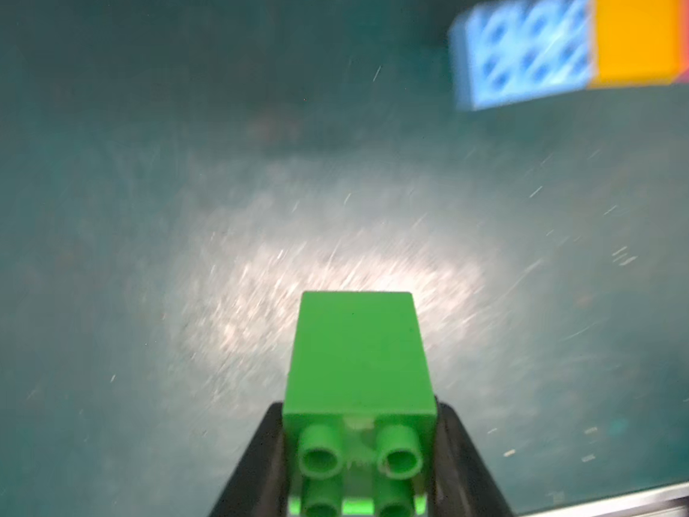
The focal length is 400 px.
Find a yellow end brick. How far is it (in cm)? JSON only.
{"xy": [639, 3], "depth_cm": 13.0}
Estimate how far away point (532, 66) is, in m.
0.153
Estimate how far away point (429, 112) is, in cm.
20.7
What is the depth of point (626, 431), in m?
0.265
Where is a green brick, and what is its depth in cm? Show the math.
Position in the image: (359, 408)
Edges: (283, 409), (436, 409)
Size in the image = 436 - 283 = 153 px
Actual size: about 3.2 cm
Depth = focal length * actual size / size in the image = 400 * 3.2 / 153 = 8.4 cm
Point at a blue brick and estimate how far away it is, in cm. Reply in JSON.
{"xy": [519, 41], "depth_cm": 15.1}
